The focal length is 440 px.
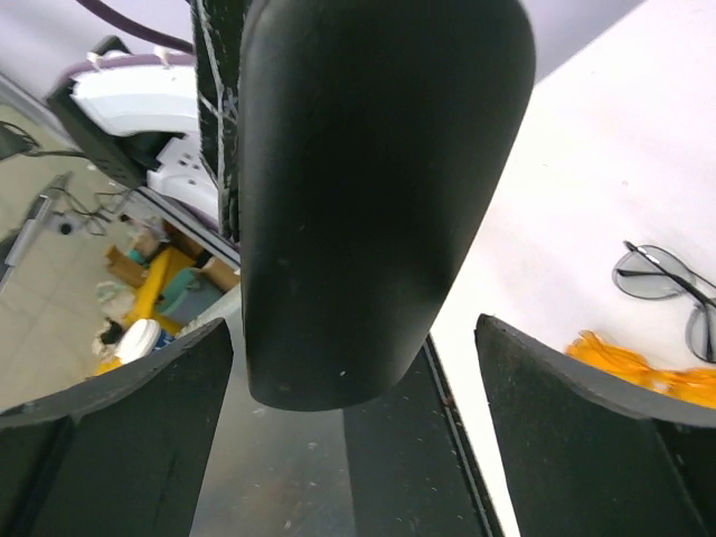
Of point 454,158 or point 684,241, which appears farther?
point 684,241

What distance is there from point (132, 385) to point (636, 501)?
0.294 ft

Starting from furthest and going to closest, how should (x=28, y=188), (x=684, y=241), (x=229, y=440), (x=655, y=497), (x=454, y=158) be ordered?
1. (x=28, y=188)
2. (x=229, y=440)
3. (x=684, y=241)
4. (x=454, y=158)
5. (x=655, y=497)

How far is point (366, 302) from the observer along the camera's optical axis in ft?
0.399

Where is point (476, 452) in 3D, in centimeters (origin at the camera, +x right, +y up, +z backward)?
(10.9, -16.6, -40.5)

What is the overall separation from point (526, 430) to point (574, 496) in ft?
0.079

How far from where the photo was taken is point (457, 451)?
1.369ft

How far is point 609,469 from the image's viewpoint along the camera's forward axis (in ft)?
0.234

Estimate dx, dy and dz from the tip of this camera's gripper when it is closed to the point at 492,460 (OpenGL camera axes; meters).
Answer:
(0.122, -0.150, -0.241)

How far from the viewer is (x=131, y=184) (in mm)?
467

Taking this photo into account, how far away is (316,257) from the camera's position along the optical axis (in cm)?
10.8

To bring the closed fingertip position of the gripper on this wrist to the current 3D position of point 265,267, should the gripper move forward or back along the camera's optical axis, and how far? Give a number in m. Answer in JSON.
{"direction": "back", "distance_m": 0.038}

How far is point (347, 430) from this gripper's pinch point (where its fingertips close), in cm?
40.7

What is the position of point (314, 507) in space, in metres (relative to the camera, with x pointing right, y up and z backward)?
(-0.049, -0.260, -0.484)

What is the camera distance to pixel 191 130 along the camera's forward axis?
14.55 inches

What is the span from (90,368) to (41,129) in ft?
8.101

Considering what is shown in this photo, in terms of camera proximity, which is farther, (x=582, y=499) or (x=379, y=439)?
(x=379, y=439)

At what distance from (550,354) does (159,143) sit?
0.458m

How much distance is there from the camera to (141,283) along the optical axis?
10.285ft

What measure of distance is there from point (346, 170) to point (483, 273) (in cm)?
46.1

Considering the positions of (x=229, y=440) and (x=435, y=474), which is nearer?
(x=435, y=474)

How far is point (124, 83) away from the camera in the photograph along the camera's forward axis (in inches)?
13.86

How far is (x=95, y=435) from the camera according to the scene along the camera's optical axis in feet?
0.232

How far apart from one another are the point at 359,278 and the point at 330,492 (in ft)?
1.444

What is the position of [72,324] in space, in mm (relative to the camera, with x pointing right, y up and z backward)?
(-1778, -312, -2678)

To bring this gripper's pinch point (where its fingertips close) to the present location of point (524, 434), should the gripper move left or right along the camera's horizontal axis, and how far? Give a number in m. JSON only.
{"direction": "right", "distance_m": 0.042}

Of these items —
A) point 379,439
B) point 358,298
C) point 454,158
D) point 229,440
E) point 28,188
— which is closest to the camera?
point 454,158
